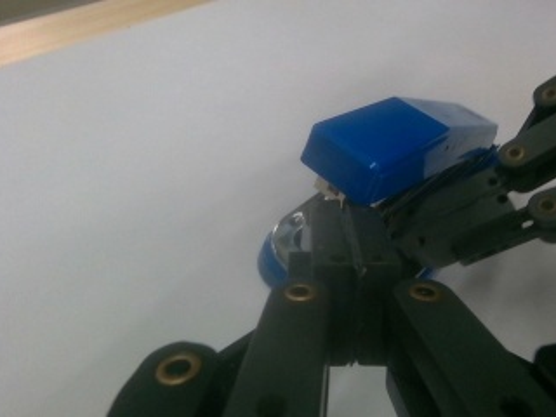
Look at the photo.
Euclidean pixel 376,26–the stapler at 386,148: 253 millimetres
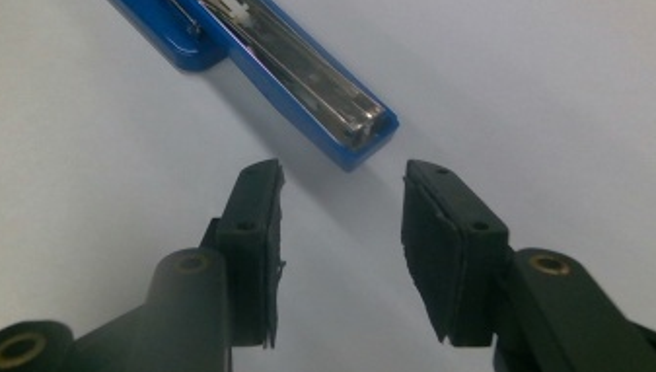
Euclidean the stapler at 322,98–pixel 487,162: 83 millimetres
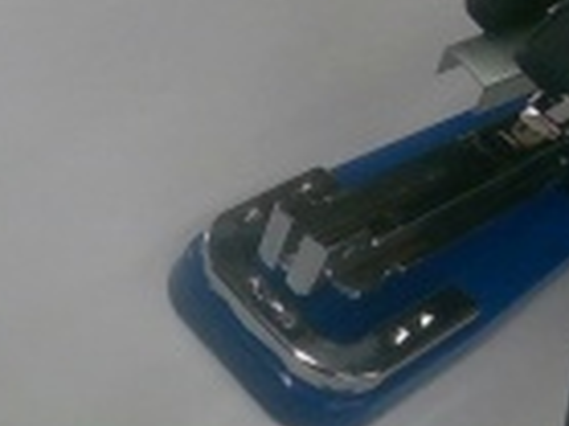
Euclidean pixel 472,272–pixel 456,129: 54 millimetres
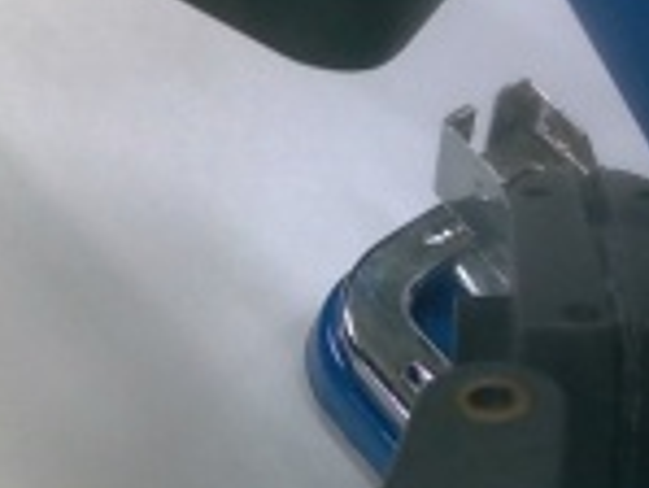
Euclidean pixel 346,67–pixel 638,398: 45 millimetres
